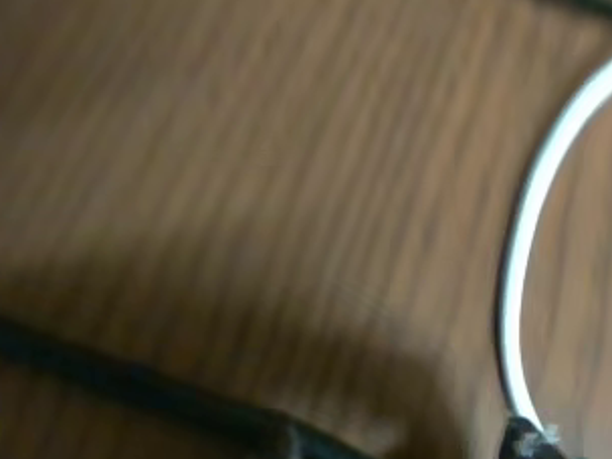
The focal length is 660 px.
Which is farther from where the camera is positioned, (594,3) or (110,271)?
(594,3)

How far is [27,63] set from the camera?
0.362 feet

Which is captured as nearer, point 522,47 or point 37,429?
point 37,429

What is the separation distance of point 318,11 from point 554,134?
49 millimetres

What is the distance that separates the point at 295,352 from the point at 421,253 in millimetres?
27

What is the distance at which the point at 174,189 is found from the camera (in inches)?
4.24

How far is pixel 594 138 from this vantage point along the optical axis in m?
0.120

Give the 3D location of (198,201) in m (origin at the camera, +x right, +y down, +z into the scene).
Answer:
(-0.017, -0.004, 0.108)

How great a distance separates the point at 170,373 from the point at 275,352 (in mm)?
16

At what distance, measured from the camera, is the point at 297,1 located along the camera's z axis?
119 mm

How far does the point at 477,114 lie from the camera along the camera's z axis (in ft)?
0.387

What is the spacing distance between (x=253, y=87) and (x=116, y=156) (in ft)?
0.082

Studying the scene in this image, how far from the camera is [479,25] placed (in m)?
0.123

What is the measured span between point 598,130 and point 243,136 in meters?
0.067

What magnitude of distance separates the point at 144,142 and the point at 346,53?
0.038 metres

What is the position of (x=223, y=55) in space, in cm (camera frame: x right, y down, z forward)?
(-1.4, -2.9, 11.5)

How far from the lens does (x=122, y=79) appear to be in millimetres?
111

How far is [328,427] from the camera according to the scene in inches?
3.98

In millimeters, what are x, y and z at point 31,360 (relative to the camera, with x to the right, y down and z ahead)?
(-39, 19, 98)

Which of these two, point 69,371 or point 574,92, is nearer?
point 69,371

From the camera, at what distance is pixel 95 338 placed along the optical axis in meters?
0.101
